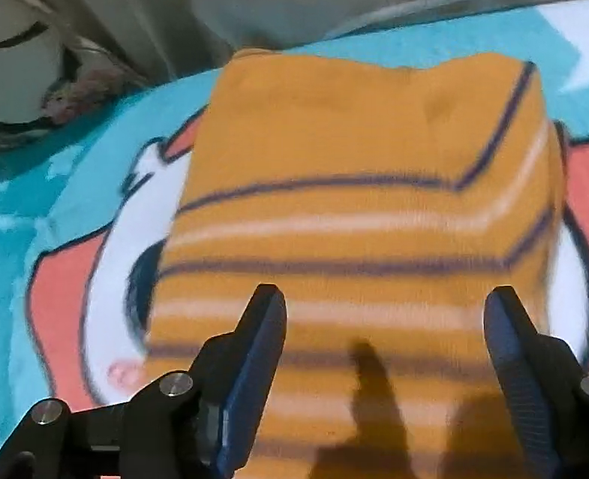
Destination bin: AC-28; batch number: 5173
Would you say the garment located at (368,228) is behind the point at (184,387), depth-wise, from the camera's view?
Answer: Yes.
Is the camera closer to the point at (298,412) than to the point at (45,167)?
Answer: Yes.
Need depth of the point at (277,79) from the camera. Answer in centimeters.
Answer: 28.8
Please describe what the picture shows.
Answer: Two dark gripper fingers are positioned over a folded, striped mustard-yellow fabric item lying on a colourful printed surface.
What depth does the camera see the point at (169,383) at, in centimeters?
Answer: 8.5
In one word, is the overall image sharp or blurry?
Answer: Blurry
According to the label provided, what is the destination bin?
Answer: The destination bin is AC-28.
